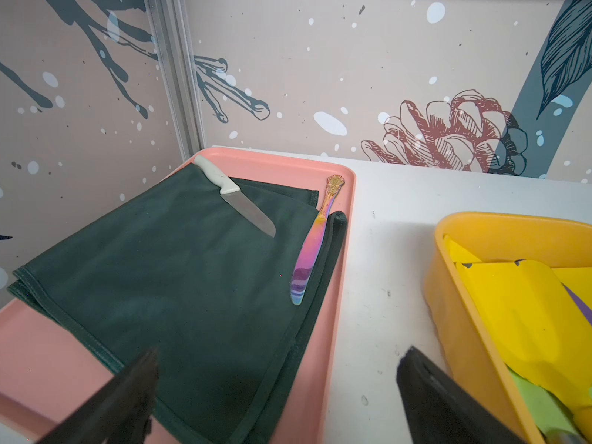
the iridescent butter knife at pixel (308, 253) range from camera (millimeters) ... 265
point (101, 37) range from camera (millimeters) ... 297
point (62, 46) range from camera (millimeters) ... 255
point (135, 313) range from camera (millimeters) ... 202
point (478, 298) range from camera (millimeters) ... 209
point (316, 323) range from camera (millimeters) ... 212
